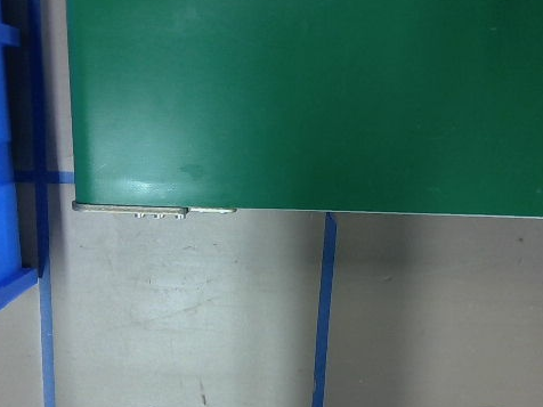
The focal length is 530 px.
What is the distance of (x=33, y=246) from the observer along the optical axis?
1.464 ft

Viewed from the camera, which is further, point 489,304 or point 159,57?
point 489,304

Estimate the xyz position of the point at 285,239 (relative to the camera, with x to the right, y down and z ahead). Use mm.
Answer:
(12, 31, 443)

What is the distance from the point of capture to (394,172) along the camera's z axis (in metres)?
0.36

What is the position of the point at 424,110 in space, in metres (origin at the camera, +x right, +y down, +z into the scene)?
(0.103, -0.063, 0.358)

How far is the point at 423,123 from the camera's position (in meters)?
0.36

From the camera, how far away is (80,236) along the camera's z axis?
0.45 metres

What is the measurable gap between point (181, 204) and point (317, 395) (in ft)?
0.73

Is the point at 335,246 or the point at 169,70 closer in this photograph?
the point at 169,70

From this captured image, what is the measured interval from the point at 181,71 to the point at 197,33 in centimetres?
2.6

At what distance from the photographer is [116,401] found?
46.8 centimetres

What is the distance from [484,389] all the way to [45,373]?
391 millimetres

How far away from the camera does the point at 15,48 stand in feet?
1.38

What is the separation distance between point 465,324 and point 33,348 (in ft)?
1.24

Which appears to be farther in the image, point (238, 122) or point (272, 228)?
point (272, 228)

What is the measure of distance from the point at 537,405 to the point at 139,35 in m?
0.45

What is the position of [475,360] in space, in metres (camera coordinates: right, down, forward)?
(0.180, 0.139, 0.458)

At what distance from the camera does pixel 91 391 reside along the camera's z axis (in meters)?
0.47

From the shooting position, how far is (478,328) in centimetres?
45.3

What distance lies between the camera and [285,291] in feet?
1.48

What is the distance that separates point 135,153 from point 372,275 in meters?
0.22
